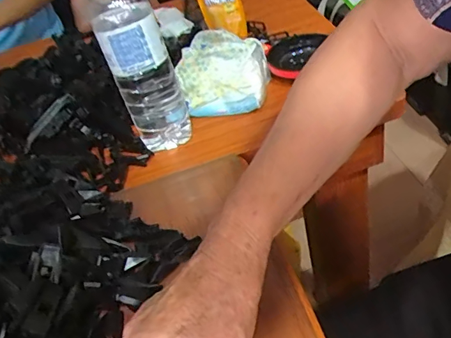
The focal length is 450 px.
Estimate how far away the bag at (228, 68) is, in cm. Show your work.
Edge pixels: (175, 73), (270, 73)
Physical size ~ 11.7 cm
Size in the image = 270 - 175 = 95 px
Depth = focal length * physical size / size in the image = 450 * 11.7 / 95 = 55.4 cm
